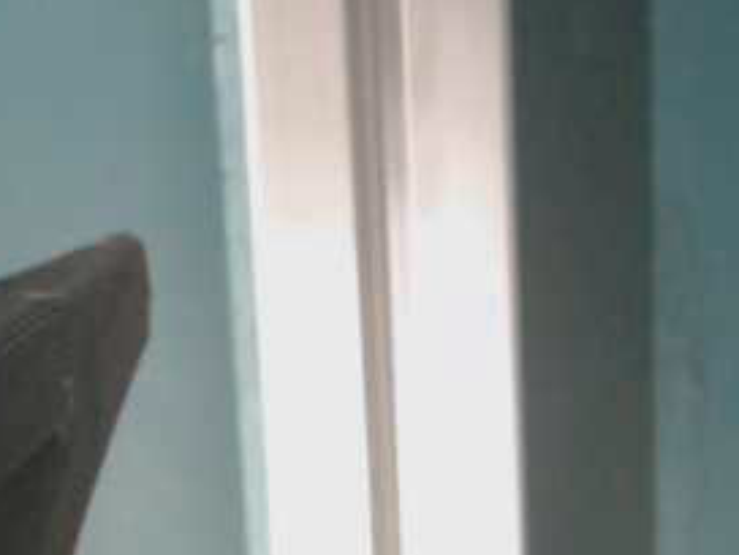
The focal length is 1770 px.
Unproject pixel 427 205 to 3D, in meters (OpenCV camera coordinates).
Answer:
(0.007, -0.008, 0.204)

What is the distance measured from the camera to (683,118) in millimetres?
252

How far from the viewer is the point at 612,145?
254mm

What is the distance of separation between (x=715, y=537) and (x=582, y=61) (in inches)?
3.08

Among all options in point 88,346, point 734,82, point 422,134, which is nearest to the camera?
point 88,346

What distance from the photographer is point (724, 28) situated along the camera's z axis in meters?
0.247

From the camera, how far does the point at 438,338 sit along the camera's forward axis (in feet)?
0.687

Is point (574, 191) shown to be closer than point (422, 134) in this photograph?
No

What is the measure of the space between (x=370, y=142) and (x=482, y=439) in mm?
39

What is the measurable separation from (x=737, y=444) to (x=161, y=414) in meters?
0.087

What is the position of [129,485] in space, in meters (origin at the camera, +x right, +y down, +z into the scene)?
(-0.036, 0.032, 0.272)

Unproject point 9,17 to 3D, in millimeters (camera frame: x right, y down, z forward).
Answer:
(-51, -36, 249)

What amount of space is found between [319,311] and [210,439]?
68mm

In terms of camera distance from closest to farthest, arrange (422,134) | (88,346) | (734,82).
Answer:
(88,346) < (422,134) < (734,82)

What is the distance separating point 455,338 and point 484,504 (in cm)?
2.2

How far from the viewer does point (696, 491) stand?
0.271 m

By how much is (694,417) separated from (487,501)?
0.062 metres

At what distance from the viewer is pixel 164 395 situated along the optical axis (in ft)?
0.875

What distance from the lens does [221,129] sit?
0.253 m

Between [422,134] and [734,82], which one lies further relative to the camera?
[734,82]

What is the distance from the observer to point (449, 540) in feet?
0.718

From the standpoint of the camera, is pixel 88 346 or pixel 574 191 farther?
pixel 574 191

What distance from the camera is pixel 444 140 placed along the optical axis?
20.0 centimetres
